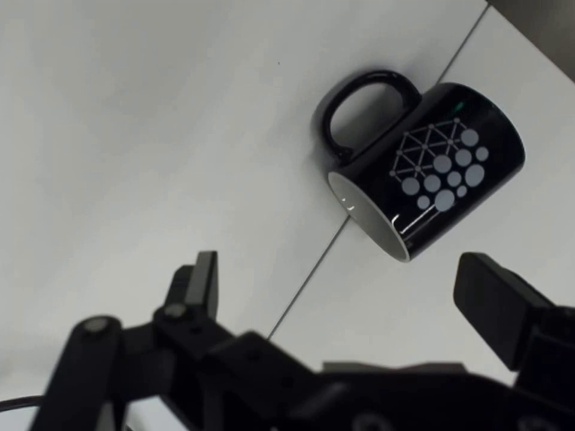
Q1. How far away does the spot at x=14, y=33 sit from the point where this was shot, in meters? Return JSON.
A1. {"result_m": 0.269}

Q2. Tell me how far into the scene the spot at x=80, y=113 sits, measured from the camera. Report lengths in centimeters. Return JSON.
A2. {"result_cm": 29.1}

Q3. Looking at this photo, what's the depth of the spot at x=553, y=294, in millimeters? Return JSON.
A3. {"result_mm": 436}

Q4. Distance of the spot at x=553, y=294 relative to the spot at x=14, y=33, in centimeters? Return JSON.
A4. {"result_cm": 49.5}

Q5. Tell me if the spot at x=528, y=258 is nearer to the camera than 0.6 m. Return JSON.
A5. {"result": true}

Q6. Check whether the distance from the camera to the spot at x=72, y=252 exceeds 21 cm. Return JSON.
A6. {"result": true}

